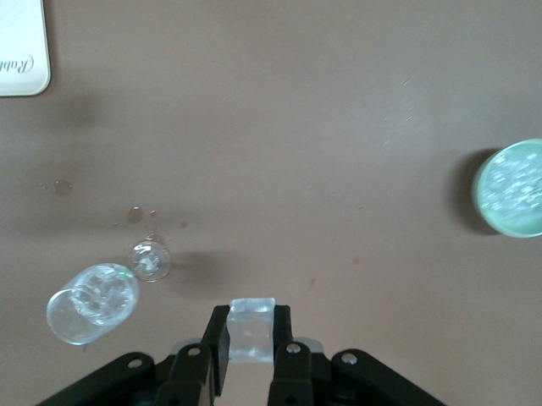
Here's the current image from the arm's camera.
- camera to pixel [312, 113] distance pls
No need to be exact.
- 20 inches.
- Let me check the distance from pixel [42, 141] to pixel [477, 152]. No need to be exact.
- 27 inches.
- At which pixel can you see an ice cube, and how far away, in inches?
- [252, 330], 6 inches
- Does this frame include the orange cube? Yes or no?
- No.
